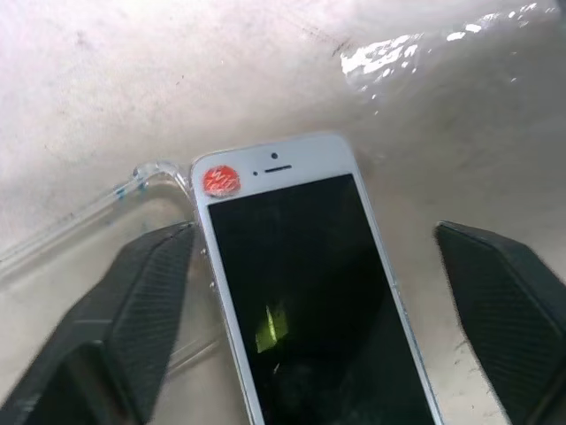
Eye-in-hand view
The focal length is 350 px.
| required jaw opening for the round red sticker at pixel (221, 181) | 1 cm |
